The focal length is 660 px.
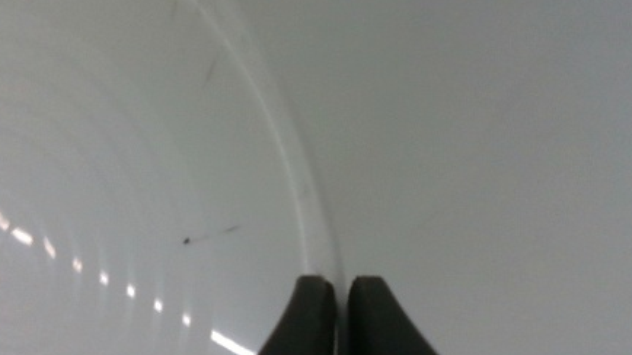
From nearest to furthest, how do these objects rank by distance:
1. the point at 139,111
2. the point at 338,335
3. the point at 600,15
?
1. the point at 338,335
2. the point at 139,111
3. the point at 600,15

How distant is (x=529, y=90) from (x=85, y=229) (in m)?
0.13

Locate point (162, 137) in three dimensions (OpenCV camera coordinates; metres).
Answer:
(-0.038, -0.010, 0.162)

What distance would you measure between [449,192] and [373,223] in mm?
25

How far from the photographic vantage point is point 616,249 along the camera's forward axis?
0.644ft

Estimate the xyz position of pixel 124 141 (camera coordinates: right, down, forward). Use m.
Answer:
(-0.047, -0.009, 0.161)

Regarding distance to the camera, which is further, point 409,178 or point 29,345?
point 409,178

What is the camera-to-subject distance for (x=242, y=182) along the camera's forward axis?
0.17 m

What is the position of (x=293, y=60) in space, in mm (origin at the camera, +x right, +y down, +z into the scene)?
(-7, -37, 206)

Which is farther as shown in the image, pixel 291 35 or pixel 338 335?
pixel 291 35

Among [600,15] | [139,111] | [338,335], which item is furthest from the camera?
[600,15]

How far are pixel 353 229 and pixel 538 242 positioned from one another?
0.06m

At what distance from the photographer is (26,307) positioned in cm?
17.0

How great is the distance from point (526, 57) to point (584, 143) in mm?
30

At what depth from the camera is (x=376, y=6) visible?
0.20 meters

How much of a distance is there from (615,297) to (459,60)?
0.08m

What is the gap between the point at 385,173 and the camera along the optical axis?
8.03 inches

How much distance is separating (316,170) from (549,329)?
0.08 metres

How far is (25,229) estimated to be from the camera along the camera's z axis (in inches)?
6.53

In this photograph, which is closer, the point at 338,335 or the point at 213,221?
the point at 338,335

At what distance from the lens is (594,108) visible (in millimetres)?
195

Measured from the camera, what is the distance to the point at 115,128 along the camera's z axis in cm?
16.1

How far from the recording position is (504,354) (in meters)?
0.20
